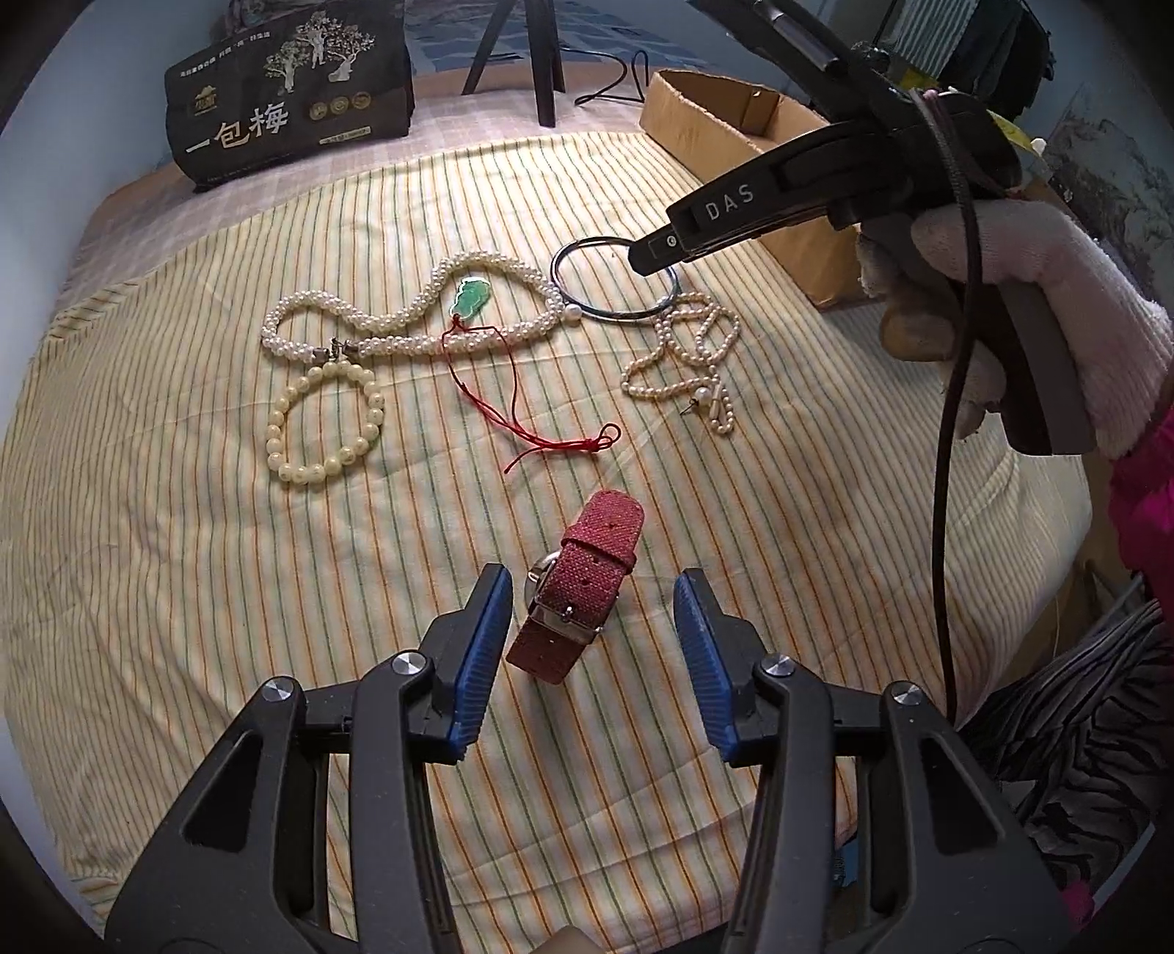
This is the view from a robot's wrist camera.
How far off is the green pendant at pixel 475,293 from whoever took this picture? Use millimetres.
Looking through the camera, the green pendant at pixel 475,293 is about 216 mm away.
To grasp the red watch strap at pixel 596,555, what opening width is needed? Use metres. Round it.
From the image, the width of the red watch strap at pixel 596,555 is estimated at 0.02 m.
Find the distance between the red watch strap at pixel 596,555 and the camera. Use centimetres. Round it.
The red watch strap at pixel 596,555 lies at roughly 12 cm from the camera.
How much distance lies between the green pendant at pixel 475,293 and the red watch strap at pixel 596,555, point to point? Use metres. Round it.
From the green pendant at pixel 475,293 to the red watch strap at pixel 596,555 it is 0.16 m.
